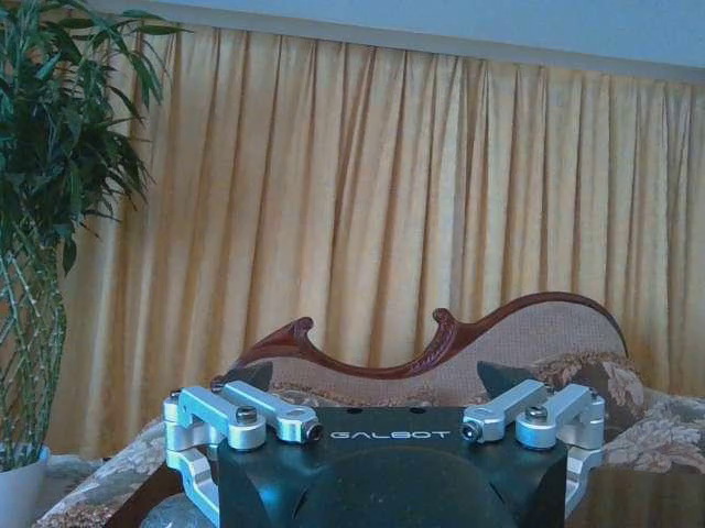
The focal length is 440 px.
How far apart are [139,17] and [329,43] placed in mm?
1014

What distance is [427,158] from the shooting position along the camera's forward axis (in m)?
2.330

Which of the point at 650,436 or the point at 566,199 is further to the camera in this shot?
the point at 566,199

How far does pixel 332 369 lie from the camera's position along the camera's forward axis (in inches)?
67.50

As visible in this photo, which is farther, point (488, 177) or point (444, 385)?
point (488, 177)

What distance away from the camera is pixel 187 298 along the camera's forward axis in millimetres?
2220

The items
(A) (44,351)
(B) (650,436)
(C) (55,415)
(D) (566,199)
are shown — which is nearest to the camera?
(B) (650,436)

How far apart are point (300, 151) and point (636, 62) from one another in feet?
6.002

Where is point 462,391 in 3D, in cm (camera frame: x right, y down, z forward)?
(41.4, 46.7, 166.4)

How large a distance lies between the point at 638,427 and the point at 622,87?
2002 mm

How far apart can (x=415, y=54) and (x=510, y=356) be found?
1677mm

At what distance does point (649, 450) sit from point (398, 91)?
195.1cm

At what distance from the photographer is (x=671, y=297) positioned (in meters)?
2.416

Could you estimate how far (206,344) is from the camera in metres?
2.224

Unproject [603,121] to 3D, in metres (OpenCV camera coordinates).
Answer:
(1.409, -0.840, 2.440)

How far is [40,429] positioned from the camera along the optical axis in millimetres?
1545

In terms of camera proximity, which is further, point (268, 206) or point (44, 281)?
point (268, 206)

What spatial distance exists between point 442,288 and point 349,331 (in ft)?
1.746

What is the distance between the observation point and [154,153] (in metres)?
2.218

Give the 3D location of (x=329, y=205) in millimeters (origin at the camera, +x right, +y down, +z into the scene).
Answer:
(-127, -337, 2268)

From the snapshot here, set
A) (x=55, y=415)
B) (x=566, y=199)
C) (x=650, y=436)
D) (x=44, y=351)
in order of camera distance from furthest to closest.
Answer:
(x=566, y=199), (x=55, y=415), (x=44, y=351), (x=650, y=436)

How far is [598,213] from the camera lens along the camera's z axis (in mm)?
2404

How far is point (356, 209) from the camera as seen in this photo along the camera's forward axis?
231.8cm
